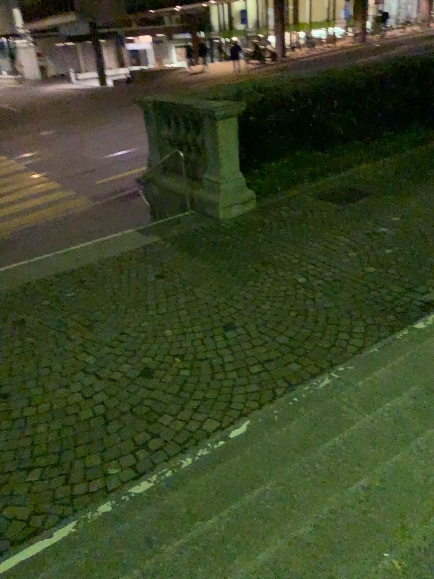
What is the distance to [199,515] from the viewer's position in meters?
2.17

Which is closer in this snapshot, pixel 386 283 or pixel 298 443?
pixel 298 443

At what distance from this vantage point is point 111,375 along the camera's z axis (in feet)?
12.0

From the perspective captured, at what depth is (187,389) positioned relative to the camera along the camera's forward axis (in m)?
3.44

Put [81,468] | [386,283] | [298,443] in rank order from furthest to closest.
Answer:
[386,283] > [81,468] > [298,443]

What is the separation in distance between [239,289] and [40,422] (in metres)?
2.23

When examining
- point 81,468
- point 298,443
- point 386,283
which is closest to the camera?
point 298,443

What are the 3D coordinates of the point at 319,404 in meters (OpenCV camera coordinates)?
(0.63, 0.75, 2.93)

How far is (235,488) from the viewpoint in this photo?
2270 mm

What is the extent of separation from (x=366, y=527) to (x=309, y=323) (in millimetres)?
2389

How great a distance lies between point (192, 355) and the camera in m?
3.81

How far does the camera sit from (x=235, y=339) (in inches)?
156

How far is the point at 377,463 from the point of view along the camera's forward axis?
212 cm

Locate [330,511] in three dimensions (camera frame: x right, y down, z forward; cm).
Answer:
(44, 89, 186)

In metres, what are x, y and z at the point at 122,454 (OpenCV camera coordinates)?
(-0.58, 1.05, 2.93)

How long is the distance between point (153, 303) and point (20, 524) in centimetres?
241

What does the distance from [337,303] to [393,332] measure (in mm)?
674

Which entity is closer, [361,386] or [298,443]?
[298,443]

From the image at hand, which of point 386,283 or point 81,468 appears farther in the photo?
point 386,283

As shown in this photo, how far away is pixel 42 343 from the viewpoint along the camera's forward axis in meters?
4.14

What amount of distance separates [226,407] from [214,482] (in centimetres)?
86

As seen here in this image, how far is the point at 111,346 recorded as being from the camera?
4020mm

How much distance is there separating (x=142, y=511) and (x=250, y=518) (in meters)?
0.62
